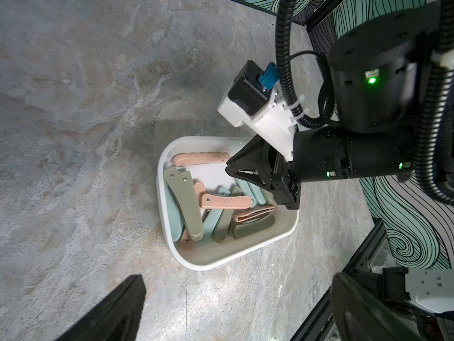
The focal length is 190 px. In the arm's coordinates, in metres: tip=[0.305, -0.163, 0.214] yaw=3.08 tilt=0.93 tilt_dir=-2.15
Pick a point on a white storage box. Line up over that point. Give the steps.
White storage box: at (208, 253)
Spot straight below the gripper: (153, 254)
Offset right in the picture ≈ 0.073 m
Offset up in the picture ≈ -0.001 m
Picture right, in the arm's axes = (cos(yaw), sin(yaw)) = (cos(3.08), sin(3.08)) = (-0.998, 0.062)
Picture up, in the arm's axes = (-sin(yaw), cos(yaw)) = (-0.062, -0.998)
Move = offset right × picture right + offset up × picture up = 0.073 × (-0.998, 0.062) + (-0.001) × (-0.062, -0.998) = (-0.073, 0.006) m
Target = tip + move = (0.305, -0.163) + (-0.073, 0.006) = (0.232, -0.157) m
Length of the move = √((-0.073)² + 0.006²) = 0.073 m
Already lined up (within 0.02 m)? 0.073 ≥ 0.02, so no
